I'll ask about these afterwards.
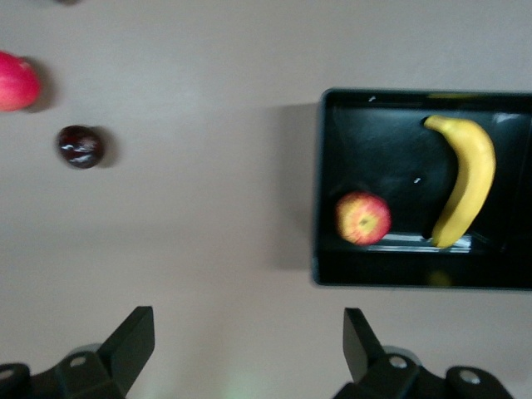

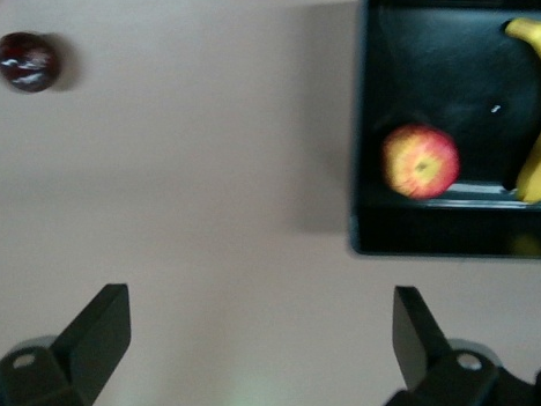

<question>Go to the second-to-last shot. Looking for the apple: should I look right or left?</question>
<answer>right</answer>
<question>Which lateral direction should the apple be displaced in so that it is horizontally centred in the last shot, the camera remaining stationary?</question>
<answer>left</answer>
